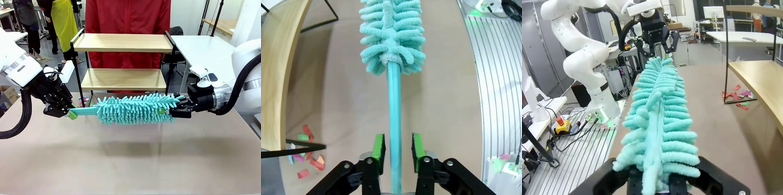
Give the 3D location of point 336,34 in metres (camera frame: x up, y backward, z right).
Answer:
(0.207, -0.408, -0.177)

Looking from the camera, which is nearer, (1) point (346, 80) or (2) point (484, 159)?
(1) point (346, 80)

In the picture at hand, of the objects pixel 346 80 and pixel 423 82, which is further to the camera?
pixel 346 80

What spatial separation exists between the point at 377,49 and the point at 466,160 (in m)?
0.316

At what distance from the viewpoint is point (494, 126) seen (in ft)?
1.423

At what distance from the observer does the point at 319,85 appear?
38.2 centimetres

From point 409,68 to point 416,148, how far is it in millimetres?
78

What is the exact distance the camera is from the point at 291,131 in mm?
370

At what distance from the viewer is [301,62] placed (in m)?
0.410

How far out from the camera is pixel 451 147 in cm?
31.1

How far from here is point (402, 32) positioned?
0.127 m

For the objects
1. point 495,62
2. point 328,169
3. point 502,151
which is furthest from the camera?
point 495,62

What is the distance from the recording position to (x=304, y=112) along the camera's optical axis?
374 millimetres

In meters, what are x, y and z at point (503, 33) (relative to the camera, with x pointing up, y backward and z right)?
(0.303, -0.488, 0.496)

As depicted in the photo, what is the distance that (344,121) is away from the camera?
13.93 inches

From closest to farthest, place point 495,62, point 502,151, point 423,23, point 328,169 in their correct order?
point 328,169, point 423,23, point 502,151, point 495,62

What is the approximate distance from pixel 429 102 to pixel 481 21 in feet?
1.658

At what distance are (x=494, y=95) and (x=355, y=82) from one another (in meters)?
0.471

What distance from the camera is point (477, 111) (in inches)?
12.53

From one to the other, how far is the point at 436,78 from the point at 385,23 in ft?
0.797

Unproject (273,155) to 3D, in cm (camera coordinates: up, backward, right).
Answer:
(-8.9, -17.0, -19.4)

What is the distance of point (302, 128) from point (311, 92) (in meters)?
0.108

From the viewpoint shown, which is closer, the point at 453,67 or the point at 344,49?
the point at 453,67
